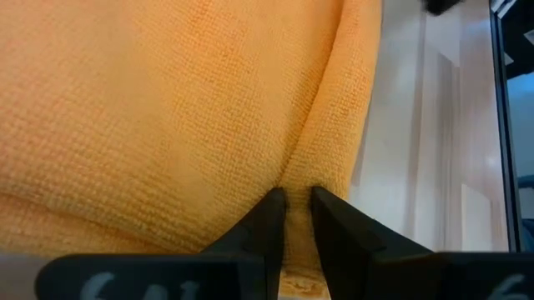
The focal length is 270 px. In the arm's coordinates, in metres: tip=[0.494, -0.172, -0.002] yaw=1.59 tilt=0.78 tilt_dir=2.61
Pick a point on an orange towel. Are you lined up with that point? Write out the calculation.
Orange towel: at (298, 180)
Spot straight below the gripper: (294, 200)
Error right in the image ≈ -0.002 m
Error up in the image ≈ 0.008 m
Image right, in the arm's axes = (cos(yaw), sin(yaw)) = (cos(1.59), sin(1.59)) = (-0.019, 1.000)
Image up, in the arm's axes = (-sin(yaw), cos(yaw)) = (-1.000, -0.019)
Move = error right × image right + error up × image up = -0.002 × (-0.019, 1.000) + 0.008 × (-1.000, -0.019) = (-0.008, -0.002) m
New position = tip + move = (0.494, -0.172) + (-0.008, -0.002) = (0.486, -0.174) m
Length of the move = √((-0.008)² + (-0.002)²) = 0.008 m
Lined up (within 0.02 m)? 0.008 < 0.02, so yes
